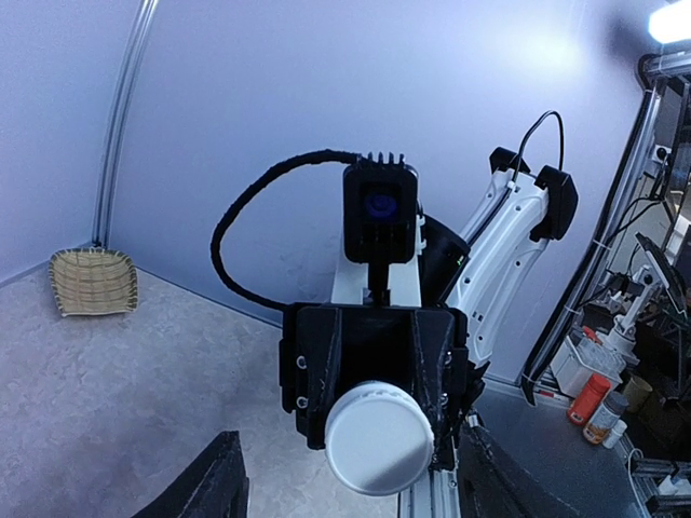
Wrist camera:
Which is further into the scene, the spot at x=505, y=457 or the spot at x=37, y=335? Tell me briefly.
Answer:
The spot at x=37, y=335 is more distant.
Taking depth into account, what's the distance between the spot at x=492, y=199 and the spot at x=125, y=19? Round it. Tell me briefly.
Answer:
They're about 76 centimeters apart.
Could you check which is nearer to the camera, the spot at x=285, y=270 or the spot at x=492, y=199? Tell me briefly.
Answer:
The spot at x=492, y=199 is in front.
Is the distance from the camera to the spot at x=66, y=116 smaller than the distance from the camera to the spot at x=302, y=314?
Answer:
no
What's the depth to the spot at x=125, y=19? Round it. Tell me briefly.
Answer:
Roughly 58 centimeters.
